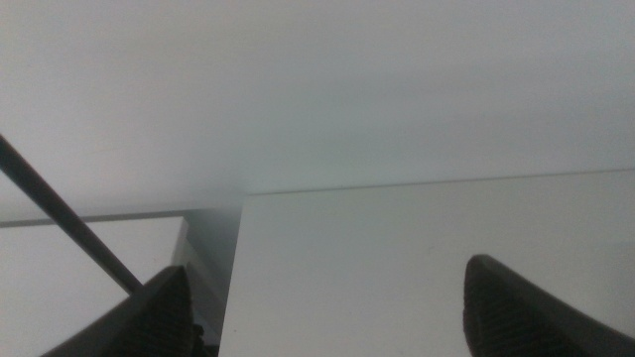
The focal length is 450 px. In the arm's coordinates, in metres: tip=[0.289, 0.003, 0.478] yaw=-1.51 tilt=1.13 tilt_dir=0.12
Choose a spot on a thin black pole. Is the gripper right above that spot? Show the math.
Thin black pole: pixel (16, 168)
Spot straight below the gripper: below the image
Offset right in the image ≈ -0.249 m
Offset up in the image ≈ 0.187 m
Image right, in the arm's axes = (cos(yaw), sin(yaw)) = (cos(-1.51), sin(-1.51)) = (0.061, -0.998)
Image up, in the arm's axes = (-sin(yaw), cos(yaw)) = (0.998, 0.061)
Move = offset right * image right + offset up * image up = -0.249 * (0.061, -0.998) + 0.187 * (0.998, 0.061) = (0.171, 0.260) m
Target = tip + move = (0.289, 0.003) + (0.171, 0.260) = (0.460, 0.263) m
Distance to move = sqrt(0.171^2 + 0.260^2) = 0.311 m
Lined up (within 0.02 m)? 0.311 >= 0.02, so no
